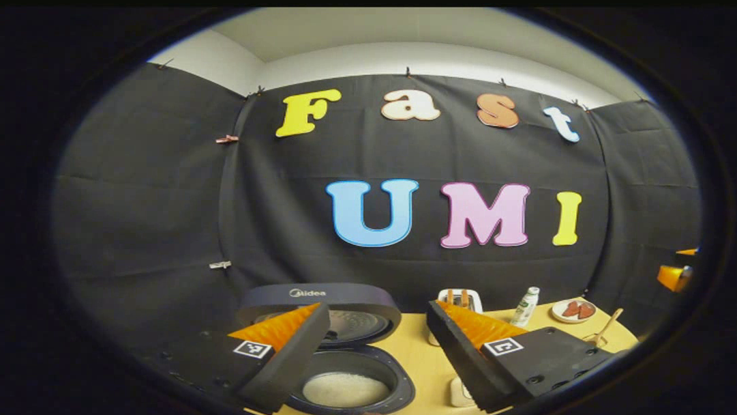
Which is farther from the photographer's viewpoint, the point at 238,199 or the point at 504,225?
the point at 238,199

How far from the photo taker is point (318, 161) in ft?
2.675

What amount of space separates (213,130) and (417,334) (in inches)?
49.83

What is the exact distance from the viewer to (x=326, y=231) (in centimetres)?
82.1

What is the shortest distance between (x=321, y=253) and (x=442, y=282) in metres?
0.493

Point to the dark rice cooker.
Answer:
(348, 379)

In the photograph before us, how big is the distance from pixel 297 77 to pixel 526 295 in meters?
1.388

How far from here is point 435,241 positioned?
30.32 inches

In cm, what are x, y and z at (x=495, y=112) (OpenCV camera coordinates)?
(53.1, -46.3, 72.2)

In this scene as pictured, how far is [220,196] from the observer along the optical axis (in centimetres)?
84.9

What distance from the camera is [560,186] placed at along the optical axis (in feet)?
2.133

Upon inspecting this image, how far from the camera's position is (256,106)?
2.749ft

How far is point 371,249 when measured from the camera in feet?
2.640

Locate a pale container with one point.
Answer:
[460,392]

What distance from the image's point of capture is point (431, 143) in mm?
770

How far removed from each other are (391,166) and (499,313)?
31.56 inches

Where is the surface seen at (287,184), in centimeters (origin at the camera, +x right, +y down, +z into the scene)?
(-32.9, -10.7, 83.3)

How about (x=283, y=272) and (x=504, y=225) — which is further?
(x=283, y=272)
